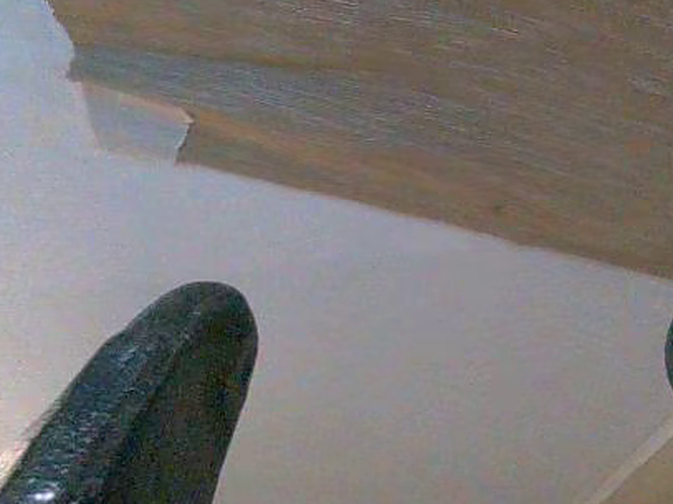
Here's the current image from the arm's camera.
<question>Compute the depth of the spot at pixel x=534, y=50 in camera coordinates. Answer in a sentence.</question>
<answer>I'd estimate 0.187 m.</answer>
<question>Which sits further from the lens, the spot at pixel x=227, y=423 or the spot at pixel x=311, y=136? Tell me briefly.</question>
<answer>Probably the spot at pixel x=311, y=136.</answer>
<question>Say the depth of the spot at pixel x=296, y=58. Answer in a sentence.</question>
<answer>Its depth is about 0.215 m.</answer>
